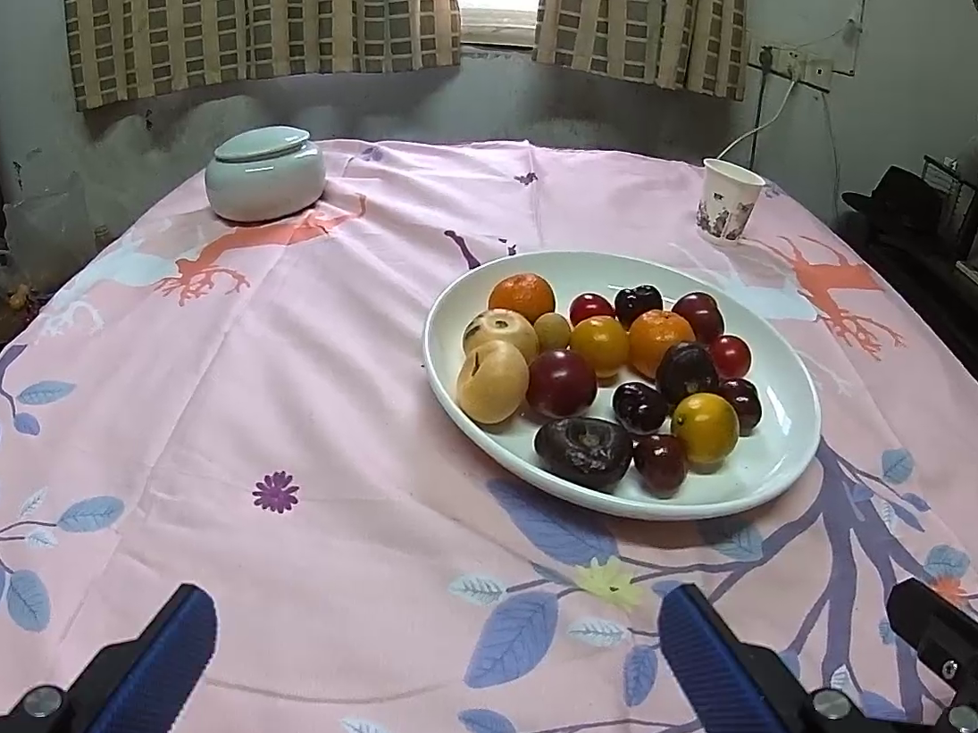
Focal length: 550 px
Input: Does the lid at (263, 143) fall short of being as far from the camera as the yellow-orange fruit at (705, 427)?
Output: no
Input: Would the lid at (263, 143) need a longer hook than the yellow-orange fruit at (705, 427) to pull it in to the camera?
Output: yes
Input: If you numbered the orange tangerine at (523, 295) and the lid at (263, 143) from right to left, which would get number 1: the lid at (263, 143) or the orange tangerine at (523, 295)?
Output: the orange tangerine
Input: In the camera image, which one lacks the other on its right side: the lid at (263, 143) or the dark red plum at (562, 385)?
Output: the dark red plum
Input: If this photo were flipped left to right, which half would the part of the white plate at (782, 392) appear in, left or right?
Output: left
